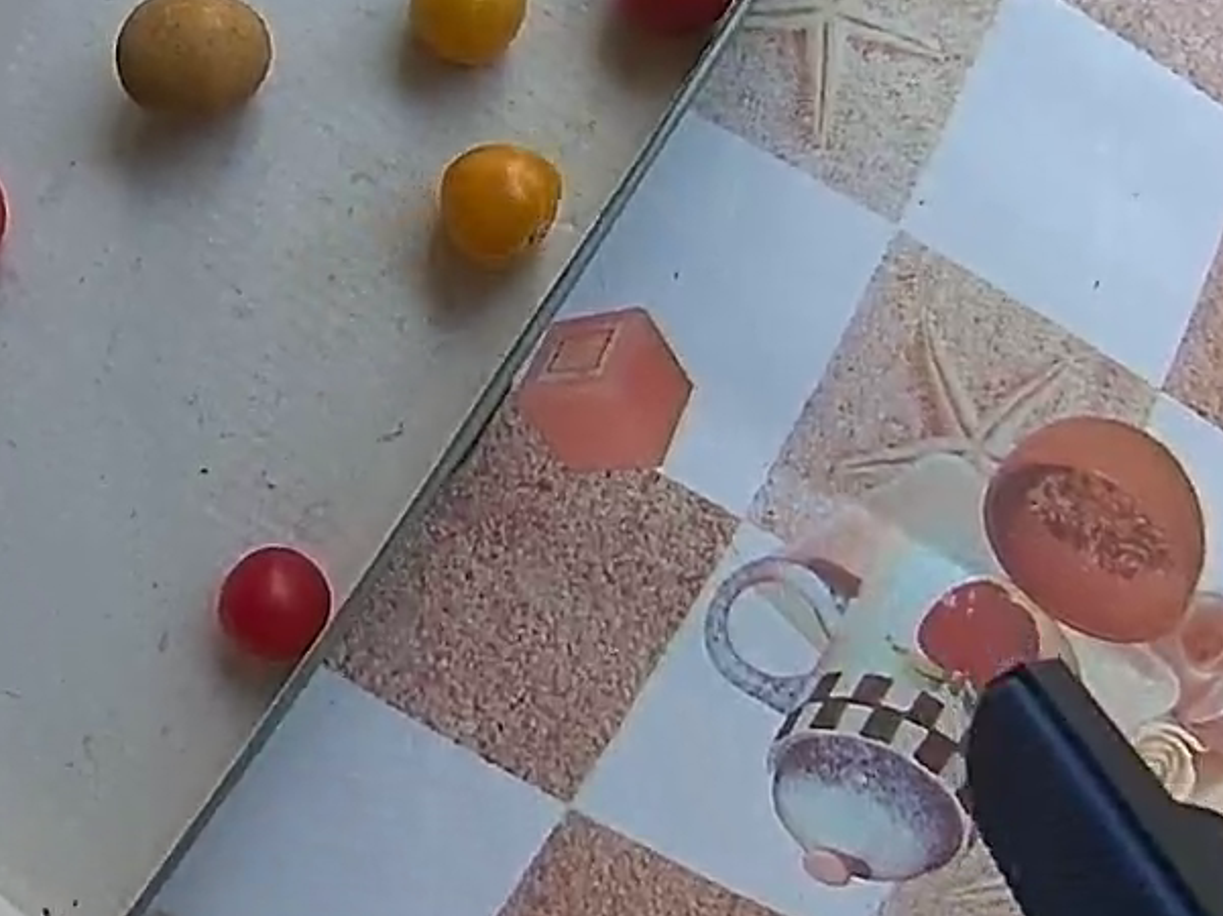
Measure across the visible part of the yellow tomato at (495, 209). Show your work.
Real size ≈ 2.4 cm
Edges: (480, 271), (512, 145)
Apparent size = sqrt((512 - 480)^2 + (271 - 145)^2) = 130 px
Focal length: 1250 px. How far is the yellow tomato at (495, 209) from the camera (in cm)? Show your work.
Depth = focal length * real size / apparent size = 1250 * 2.4 / 130 = 23.1 cm
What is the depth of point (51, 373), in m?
0.24
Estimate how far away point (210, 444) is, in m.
0.23
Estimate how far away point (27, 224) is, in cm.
24.1
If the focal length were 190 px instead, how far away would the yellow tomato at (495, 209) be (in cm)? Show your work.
Depth = focal length * real size / apparent size = 190 * 2.4 / 130 = 3.5 cm
